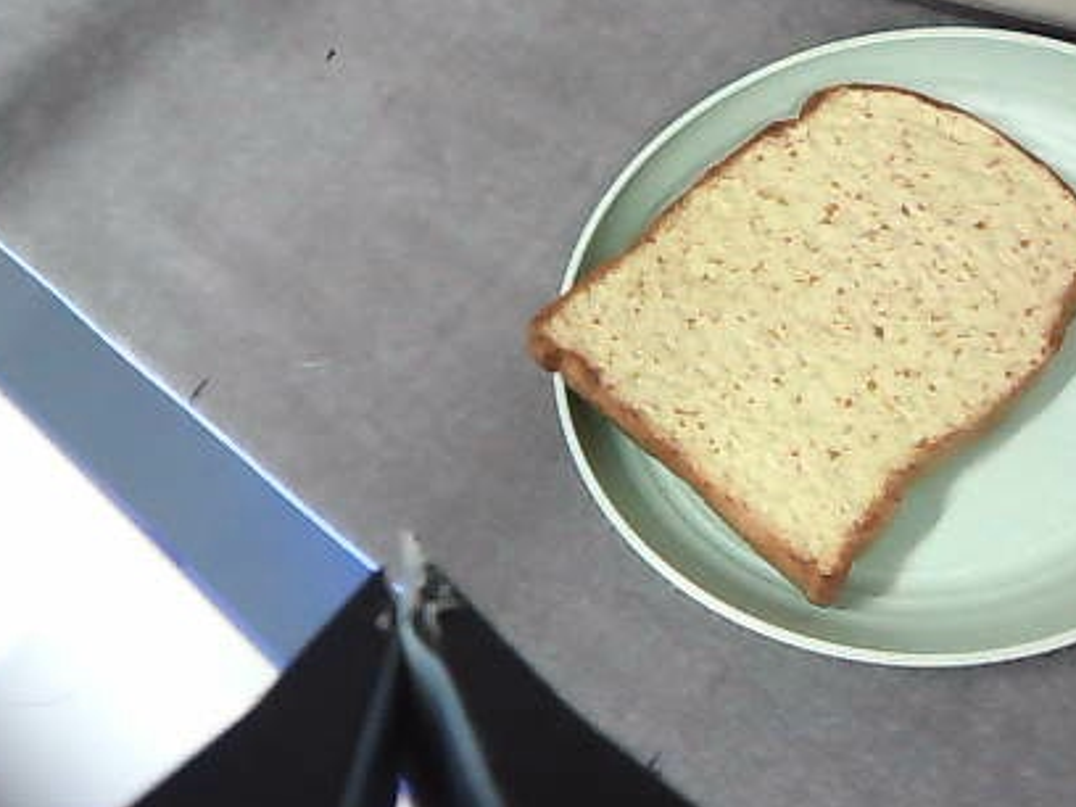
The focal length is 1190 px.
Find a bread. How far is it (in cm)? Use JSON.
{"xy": [847, 299], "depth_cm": 34.2}
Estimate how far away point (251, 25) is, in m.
0.53
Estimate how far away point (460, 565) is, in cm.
38.4
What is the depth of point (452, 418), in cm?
40.6
